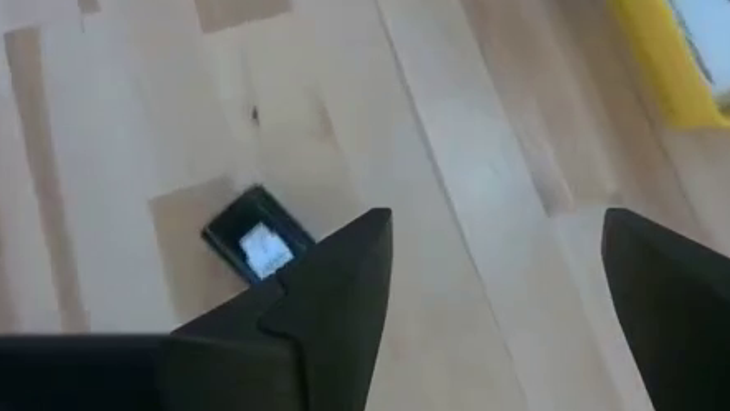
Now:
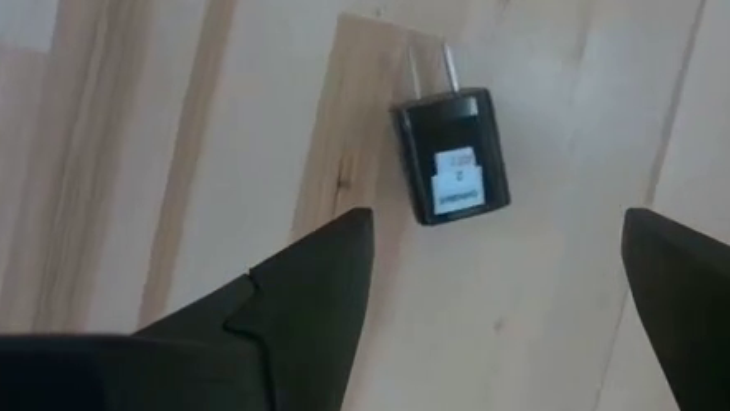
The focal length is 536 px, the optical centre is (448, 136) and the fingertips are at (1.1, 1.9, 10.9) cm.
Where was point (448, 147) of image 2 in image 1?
[245, 233]
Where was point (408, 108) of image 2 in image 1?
[209, 225]
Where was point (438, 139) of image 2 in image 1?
[236, 232]
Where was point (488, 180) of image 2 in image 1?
[289, 242]
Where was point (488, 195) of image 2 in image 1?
[294, 249]
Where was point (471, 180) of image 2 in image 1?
[275, 247]
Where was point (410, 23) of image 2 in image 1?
[198, 178]
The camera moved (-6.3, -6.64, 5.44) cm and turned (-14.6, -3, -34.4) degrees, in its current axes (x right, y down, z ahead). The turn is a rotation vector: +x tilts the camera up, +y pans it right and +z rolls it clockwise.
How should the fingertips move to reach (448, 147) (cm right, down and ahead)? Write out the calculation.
Match in image 1: (245, 233)
Lens distortion: small
With the camera's turn undone = (245, 233) rotated by (14.6, 3, 34.4) degrees = (293, -20)
Disparity in y = -20 - 147 = -167 px
Pixels from centre = -20 - 136 = -156 px
Depth = (focal length * move down - pixels from centre * move ahead) / disparity = (536 * (-6.64) - (-156) * 5.44) / (-167) = (-3559.04 - (-848.64)) / (-167) = -2710.4 / (-167) = 16.2 cm
Right of the camera = (x - centre x) * depth / focal length = (448 - 448) * 16.2 / 536 = 0.0 cm
Down from the camera = (y - centre y) * depth / focal length = (147 - 136) * 16.2 / 536 = 0.3 cm
Offset = (right, down, depth) - fingertips = (0.0, 0.3, 16.2) - (1.1, 1.9, 10.9) = (-1.1, -1.6, 5.3) cm
Is that point where the fingertips would close? no
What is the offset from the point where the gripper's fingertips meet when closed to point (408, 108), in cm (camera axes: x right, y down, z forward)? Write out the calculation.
Match in image 1: (209, 225)
Lens distortion: small
With the camera's turn undone = (209, 225) rotated by (14.6, 3, 34.4) degrees = (267, -48)
Disparity in y = -48 - 108 = -156 px
Pixels from centre = -48 - 136 = -184 px
Depth = (focal length * move down - pixels from centre * move ahead) / disparity = (536 * (-6.64) - (-184) * 5.44) / (-156) = (-3559.04 - (-1000.96)) / (-156) = -2558.08 / (-156) = 16.4 cm
Right of the camera = (x - centre x) * depth / focal length = (408 - 448) * 16.4 / 536 = -1.2 cm
Down from the camera = (y - centre y) * depth / focal length = (108 - 136) * 16.4 / 536 = -0.9 cm
Offset = (right, down, depth) - fingertips = (-1.2, -0.9, 16.4) - (1.1, 1.9, 10.9) = (-2.3, -2.8, 5.5) cm
Is that point where the fingertips would close? no
